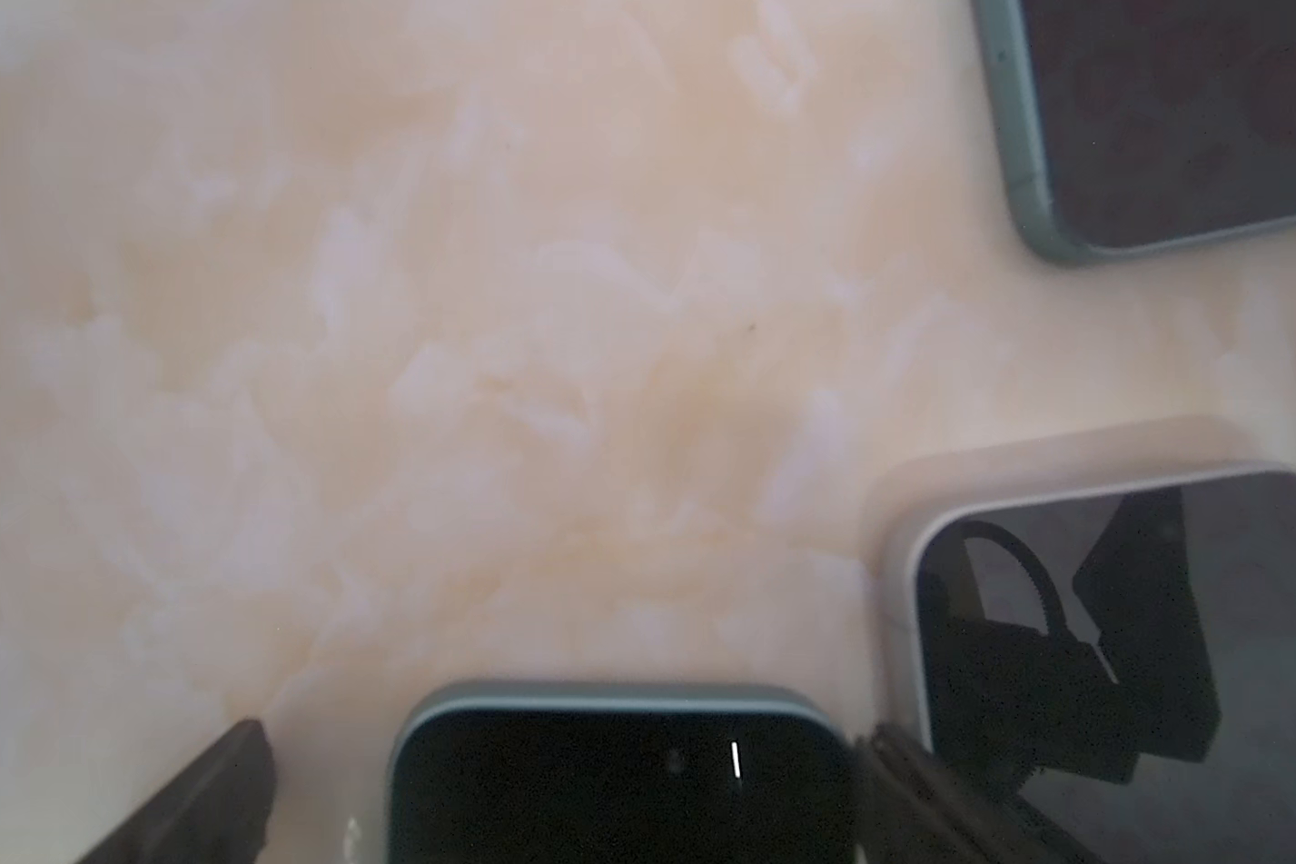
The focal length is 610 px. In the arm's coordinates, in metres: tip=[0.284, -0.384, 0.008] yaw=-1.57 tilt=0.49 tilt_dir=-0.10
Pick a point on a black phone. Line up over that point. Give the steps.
Black phone: at (622, 829)
Spot straight below the gripper: (553, 763)
Gap right in the image ≈ 0.011 m
Gap up in the image ≈ -0.009 m
Image right, in the arm's axes = (cos(yaw), sin(yaw)) = (cos(-1.57), sin(-1.57)) = (0.001, -1.000)
Image up, in the arm's axes = (-sin(yaw), cos(yaw)) = (1.000, 0.001)
Move = gap right × image right + gap up × image up = 0.011 × (0.001, -1.000) + (-0.009) × (1.000, 0.001) = (-0.009, -0.011) m
Target = tip + move = (0.284, -0.384) + (-0.009, -0.011) = (0.275, -0.395) m
Distance to move = √((-0.009)² + (-0.011)²) = 0.014 m
Lined up before moving (within 0.02 m)? 0.014 < 0.02, so yes
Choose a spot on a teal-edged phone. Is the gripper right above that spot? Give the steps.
Teal-edged phone: at (1220, 54)
Spot straight below the gripper: (553, 763)
Gap right in the image ≈ 0.104 m
Gap up in the image ≈ 0.103 m
Image right, in the arm's axes = (cos(yaw), sin(yaw)) = (cos(-1.57), sin(-1.57)) = (0.001, -1.000)
Image up, in the arm's axes = (-sin(yaw), cos(yaw)) = (1.000, 0.001)
Move = gap right × image right + gap up × image up = 0.104 × (0.001, -1.000) + 0.103 × (1.000, 0.001) = (0.103, -0.104) m
Target = tip + move = (0.284, -0.384) + (0.103, -0.104) = (0.387, -0.488) m
Distance to move = √(0.103² + (-0.104)²) = 0.146 m
Lined up (within 0.02 m)? 0.146 ≥ 0.02, so no
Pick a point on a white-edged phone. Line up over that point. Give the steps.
White-edged phone: at (1126, 668)
Spot straight below the gripper: (553, 763)
Gap right in the image ≈ 0.087 m
Gap up in the image ≈ 0.014 m
Image right, in the arm's axes = (cos(yaw), sin(yaw)) = (cos(-1.57), sin(-1.57)) = (0.001, -1.000)
Image up, in the arm's axes = (-sin(yaw), cos(yaw)) = (1.000, 0.001)
Move = gap right × image right + gap up × image up = 0.087 × (0.001, -1.000) + 0.014 × (1.000, 0.001) = (0.014, -0.087) m
Target = tip + move = (0.284, -0.384) + (0.014, -0.087) = (0.298, -0.471) m
Distance to move = √(0.014² + (-0.087)²) = 0.088 m
Lined up before moving (within 0.02 m)? 0.088 ≥ 0.02, so no
